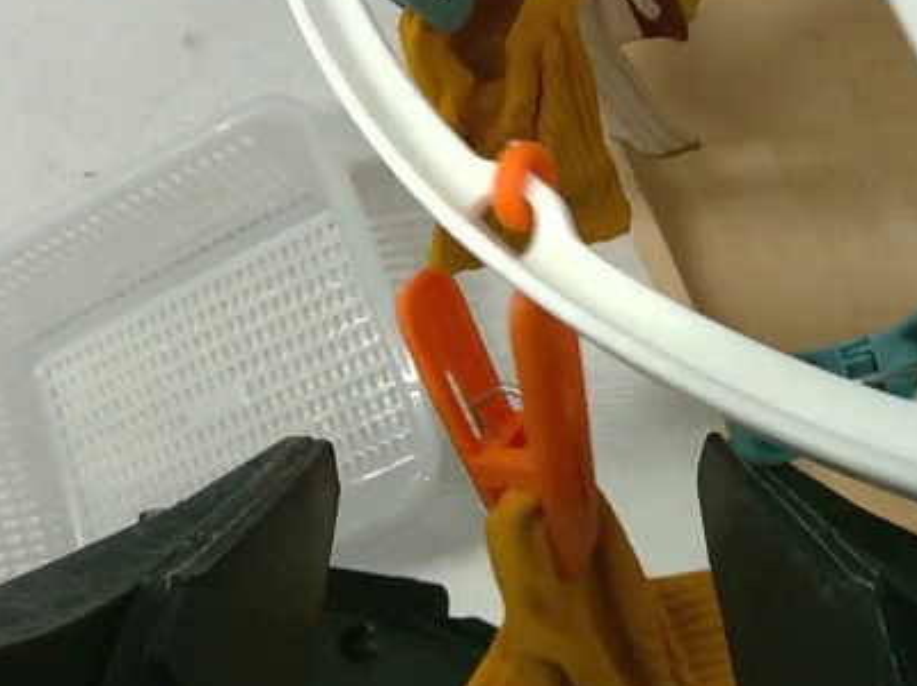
Q: If the photo is cropped starting at the upper edge, would the orange clip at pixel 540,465 be removed before the sock at pixel 511,76?
A: no
Q: If you rotated this photo by 180 degrees, would the sock at pixel 511,76 be the lower of the two, compared with the orange clip?
A: yes
